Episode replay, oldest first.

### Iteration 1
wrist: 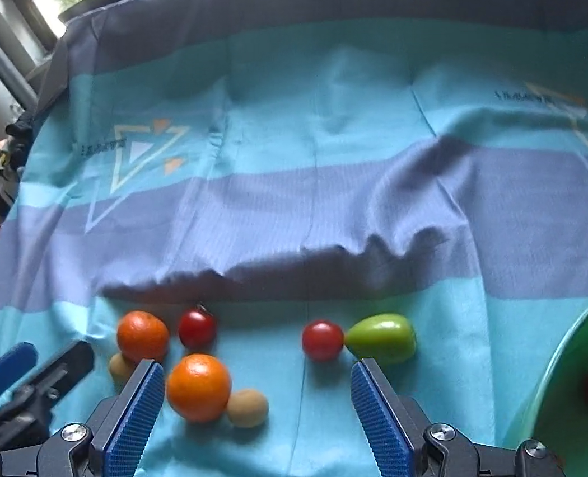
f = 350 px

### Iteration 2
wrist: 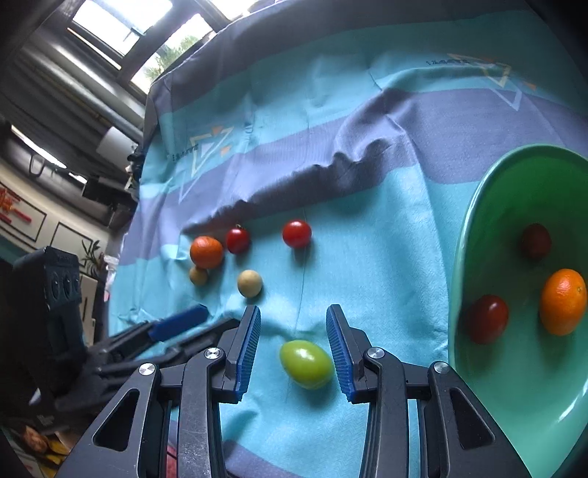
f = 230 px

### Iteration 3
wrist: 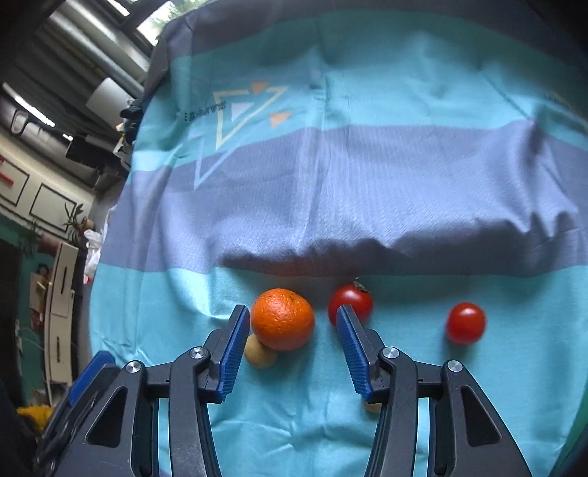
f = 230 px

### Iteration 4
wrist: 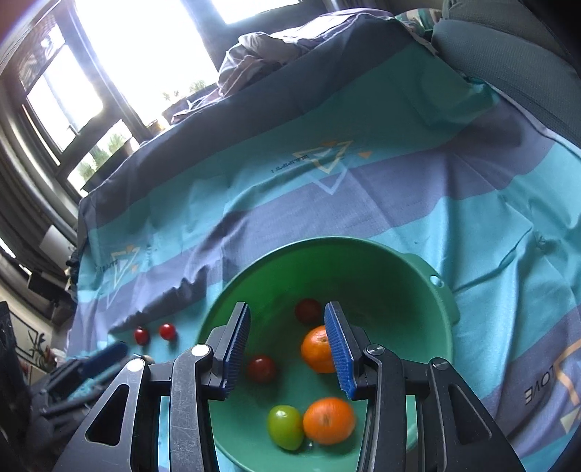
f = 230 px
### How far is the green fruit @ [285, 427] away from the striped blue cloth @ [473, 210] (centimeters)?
Approx. 35.3 centimeters.

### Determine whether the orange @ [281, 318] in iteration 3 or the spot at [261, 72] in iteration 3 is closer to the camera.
The orange @ [281, 318] in iteration 3.

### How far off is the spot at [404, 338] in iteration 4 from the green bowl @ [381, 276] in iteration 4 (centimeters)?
Approx. 6.1 centimeters.

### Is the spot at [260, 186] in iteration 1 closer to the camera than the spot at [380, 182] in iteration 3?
Nope.

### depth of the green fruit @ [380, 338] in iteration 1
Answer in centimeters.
Approx. 19.5 centimeters.

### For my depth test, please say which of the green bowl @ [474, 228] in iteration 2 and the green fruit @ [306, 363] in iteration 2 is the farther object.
The green fruit.

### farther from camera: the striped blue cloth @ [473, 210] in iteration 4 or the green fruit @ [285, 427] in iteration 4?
The striped blue cloth.

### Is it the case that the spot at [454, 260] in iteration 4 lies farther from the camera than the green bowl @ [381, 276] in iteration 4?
Yep.

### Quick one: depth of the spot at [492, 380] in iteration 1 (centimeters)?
Approx. 15.5 centimeters.

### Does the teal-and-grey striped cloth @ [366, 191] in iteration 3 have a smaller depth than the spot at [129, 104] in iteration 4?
Yep.

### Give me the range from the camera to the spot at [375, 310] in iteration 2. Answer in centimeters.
Approx. 16.2 centimeters.

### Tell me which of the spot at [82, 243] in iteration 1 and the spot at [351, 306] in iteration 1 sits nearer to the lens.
The spot at [351, 306] in iteration 1.

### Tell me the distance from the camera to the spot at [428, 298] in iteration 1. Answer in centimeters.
Approx. 21.0 centimeters.

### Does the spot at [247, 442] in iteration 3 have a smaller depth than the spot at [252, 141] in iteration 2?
Yep.

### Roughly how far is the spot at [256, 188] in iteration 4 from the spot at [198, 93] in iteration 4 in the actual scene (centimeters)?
Approx. 105.7 centimeters.

